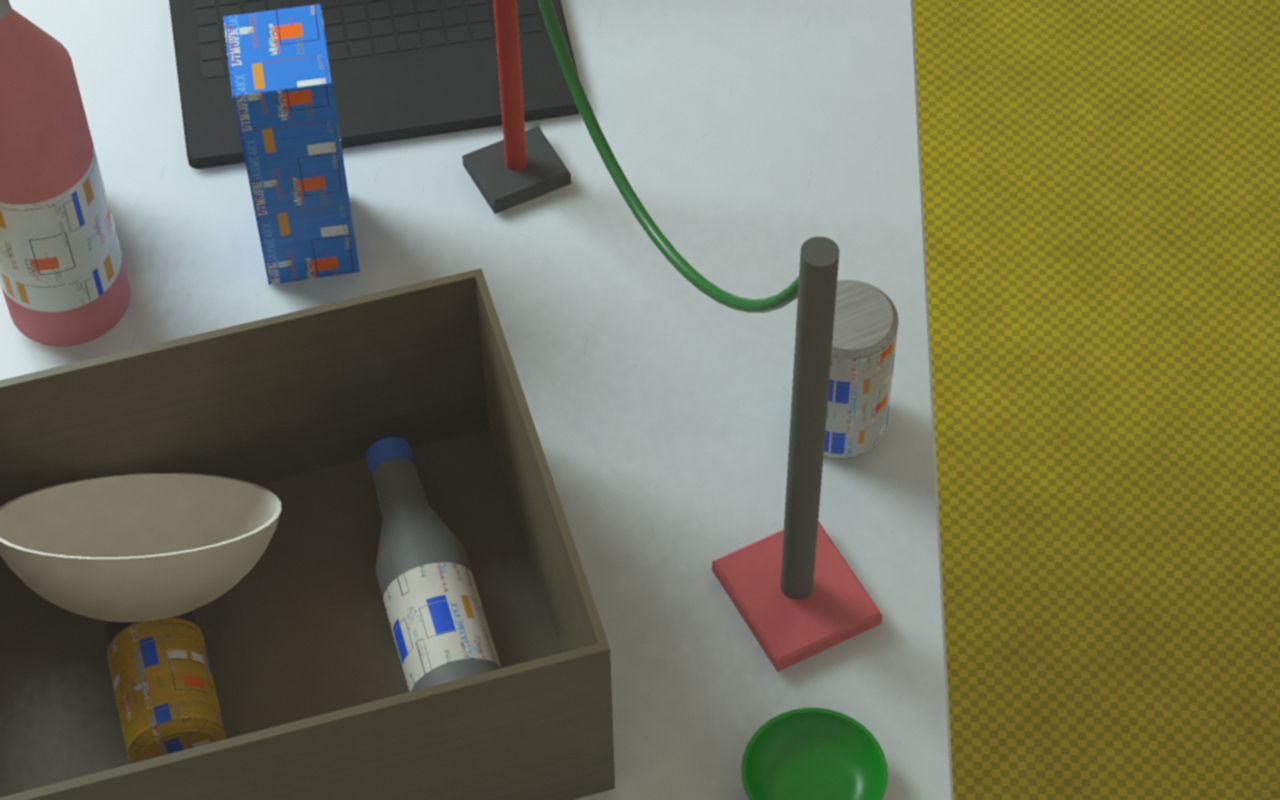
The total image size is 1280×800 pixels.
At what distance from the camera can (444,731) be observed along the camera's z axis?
1583 millimetres

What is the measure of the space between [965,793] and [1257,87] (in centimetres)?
96.0

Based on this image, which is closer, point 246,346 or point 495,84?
point 246,346

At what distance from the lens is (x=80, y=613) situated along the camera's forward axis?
1662mm

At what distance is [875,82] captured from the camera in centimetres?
206.3

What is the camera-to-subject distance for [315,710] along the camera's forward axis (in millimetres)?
1733

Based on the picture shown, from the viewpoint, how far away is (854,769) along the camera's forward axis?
5.582ft

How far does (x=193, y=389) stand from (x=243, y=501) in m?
0.081

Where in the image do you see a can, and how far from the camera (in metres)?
[860, 369], 1.766 metres

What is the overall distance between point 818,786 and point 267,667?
36.7 cm

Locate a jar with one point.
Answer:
(163,686)

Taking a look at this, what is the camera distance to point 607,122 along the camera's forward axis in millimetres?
2040

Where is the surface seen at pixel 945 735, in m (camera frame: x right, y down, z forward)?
(0.196, 0.215, 1.721)

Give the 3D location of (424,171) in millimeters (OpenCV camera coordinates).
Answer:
(-162, -171, 2013)

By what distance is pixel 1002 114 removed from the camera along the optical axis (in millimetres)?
2957

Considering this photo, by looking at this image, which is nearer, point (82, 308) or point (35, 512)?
point (35, 512)

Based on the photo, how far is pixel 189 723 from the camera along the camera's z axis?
1.663 m

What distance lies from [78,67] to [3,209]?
31.0 cm
